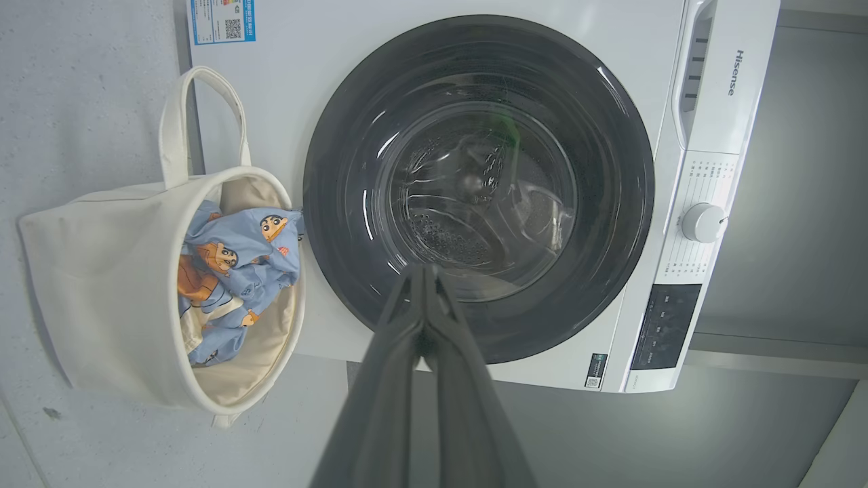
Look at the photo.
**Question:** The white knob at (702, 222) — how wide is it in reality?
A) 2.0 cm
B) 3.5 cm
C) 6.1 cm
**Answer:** C

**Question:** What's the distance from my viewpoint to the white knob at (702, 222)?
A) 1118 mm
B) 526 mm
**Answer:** B

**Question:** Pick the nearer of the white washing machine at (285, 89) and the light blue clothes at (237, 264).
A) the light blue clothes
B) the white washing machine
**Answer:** A

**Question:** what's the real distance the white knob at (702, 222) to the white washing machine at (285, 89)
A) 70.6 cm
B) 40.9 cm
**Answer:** A

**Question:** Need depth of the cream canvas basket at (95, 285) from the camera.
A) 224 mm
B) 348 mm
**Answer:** B

